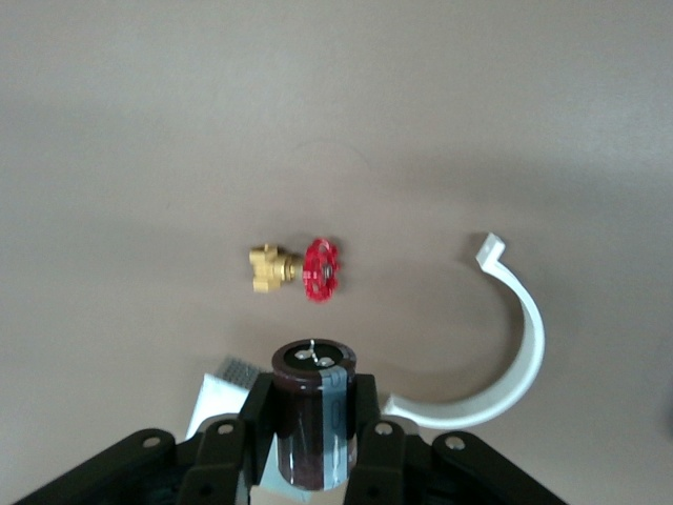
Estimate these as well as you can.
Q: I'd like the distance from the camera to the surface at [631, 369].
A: Approximately 0.358 m.
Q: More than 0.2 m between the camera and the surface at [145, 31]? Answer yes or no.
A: yes
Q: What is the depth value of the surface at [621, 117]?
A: The surface at [621, 117] sits about 0.300 m away.
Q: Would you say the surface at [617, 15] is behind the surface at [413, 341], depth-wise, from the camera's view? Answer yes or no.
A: no
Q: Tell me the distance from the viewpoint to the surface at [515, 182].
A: About 0.321 m from the camera.
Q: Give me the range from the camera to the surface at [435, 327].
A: Depth: 0.364 m.
